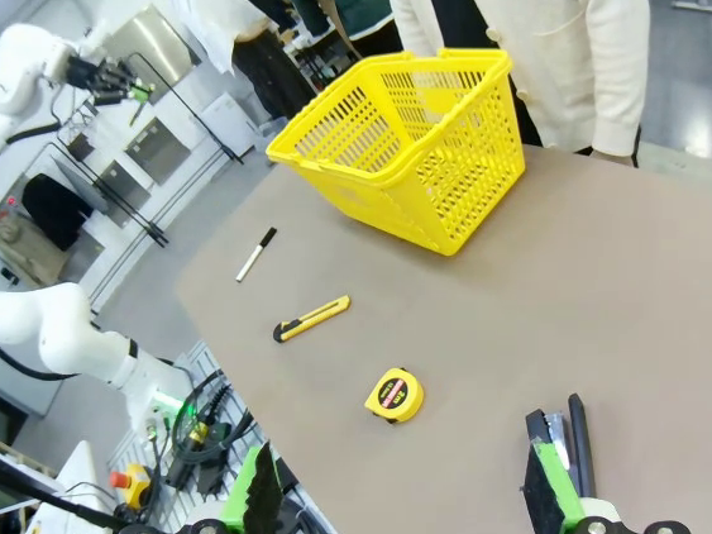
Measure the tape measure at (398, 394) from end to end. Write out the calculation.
Physical size ≈ 5.6 cm
Opposite edges: (383, 417), (412, 376)
Size in pixels = √((412 - 383)² + (417 - 376)²) = 50 px
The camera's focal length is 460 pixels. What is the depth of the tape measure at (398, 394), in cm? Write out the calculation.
Depth = focal length × physical size / size in pixels = 460 × 5.6 / 50 = 51.5 cm
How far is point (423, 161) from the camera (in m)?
0.501
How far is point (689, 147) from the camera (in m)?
1.570
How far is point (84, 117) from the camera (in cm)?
316.1
